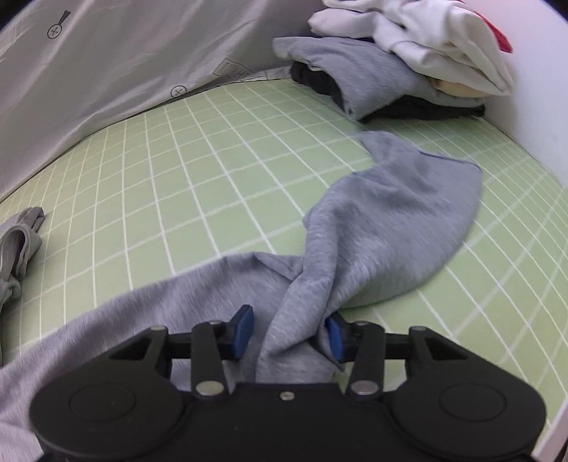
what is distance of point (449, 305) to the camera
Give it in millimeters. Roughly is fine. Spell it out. one hundred sixty-four millimetres
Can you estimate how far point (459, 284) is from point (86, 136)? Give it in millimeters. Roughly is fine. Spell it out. five hundred eighty-five millimetres
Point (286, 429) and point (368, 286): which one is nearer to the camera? point (286, 429)
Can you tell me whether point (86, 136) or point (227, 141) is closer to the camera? point (227, 141)
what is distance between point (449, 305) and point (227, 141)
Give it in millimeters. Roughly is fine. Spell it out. two hundred eighty-three millimetres
